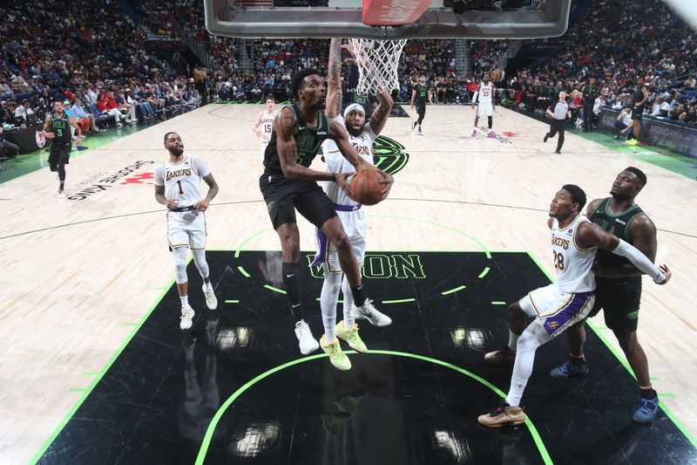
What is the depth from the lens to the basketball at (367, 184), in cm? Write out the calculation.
Edge pixels: (367, 168), (367, 205)
Real size across the view ~ 23.3 cm
Apparent size = 205 - 168 = 37 px
Focal length ~ 540 px
Distance from the camera = focal length * real size / apparent size = 540 * 23.3 / 37 = 340.1 cm
